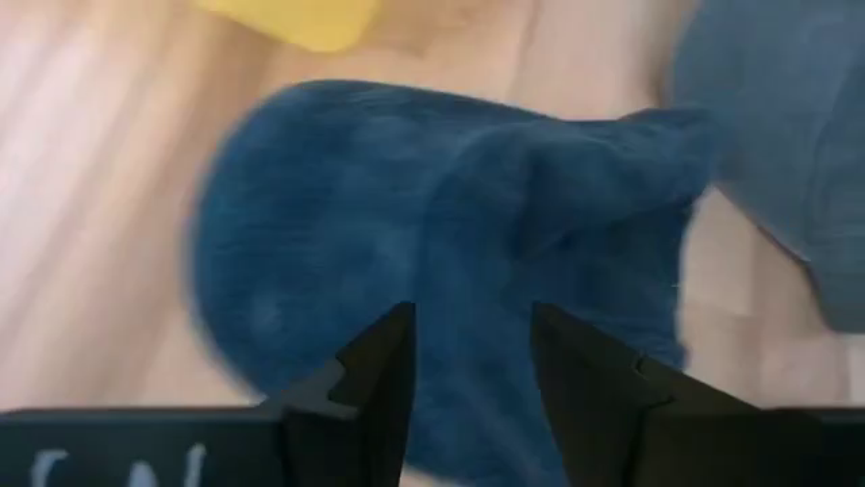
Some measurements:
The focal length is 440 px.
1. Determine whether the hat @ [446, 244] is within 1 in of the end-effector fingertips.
no
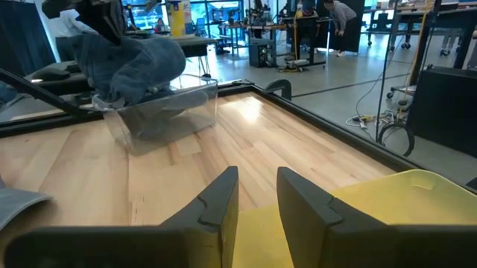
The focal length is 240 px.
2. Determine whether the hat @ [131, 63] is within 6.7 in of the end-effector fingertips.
no
